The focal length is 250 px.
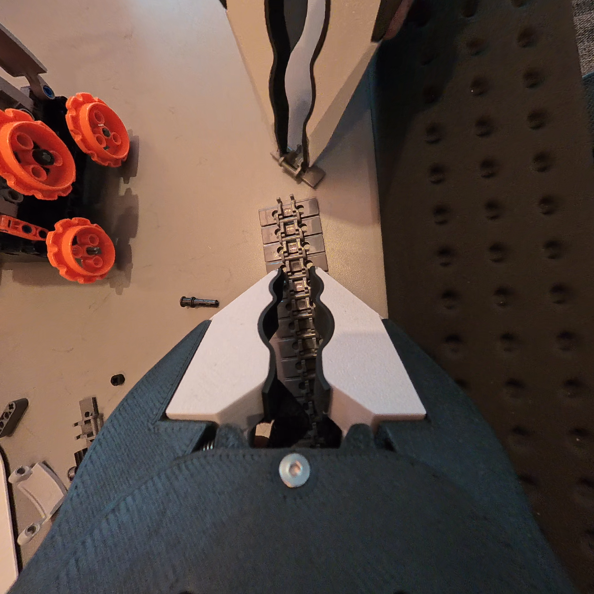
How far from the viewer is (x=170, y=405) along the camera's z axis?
65mm

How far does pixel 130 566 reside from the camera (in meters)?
0.038

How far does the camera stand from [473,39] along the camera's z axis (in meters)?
0.129

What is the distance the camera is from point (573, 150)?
119 millimetres

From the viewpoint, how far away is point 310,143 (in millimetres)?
137

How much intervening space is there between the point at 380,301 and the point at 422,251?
0.119 ft

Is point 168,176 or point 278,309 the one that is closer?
point 278,309

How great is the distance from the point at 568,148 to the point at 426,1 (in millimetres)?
107

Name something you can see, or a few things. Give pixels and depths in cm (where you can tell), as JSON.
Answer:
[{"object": "single link", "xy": [300, 169], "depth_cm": 15.7}, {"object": "dark grey toy track chain", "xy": [293, 234]}, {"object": "small black pin", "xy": [199, 302], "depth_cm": 16.2}, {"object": "dark studded mat", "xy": [498, 225], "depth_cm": 12.2}]

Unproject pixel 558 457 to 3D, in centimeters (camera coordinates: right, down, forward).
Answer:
(11.8, 7.2, 11.2)

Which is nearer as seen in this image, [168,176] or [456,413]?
[456,413]

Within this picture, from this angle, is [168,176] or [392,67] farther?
[168,176]

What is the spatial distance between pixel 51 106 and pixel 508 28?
0.266m

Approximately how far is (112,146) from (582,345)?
11.60 inches

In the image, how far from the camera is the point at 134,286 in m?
0.177

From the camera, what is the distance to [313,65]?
0.109 meters

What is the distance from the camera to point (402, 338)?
8.6 cm

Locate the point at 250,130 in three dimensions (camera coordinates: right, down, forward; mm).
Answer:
(-32, -113, 169)
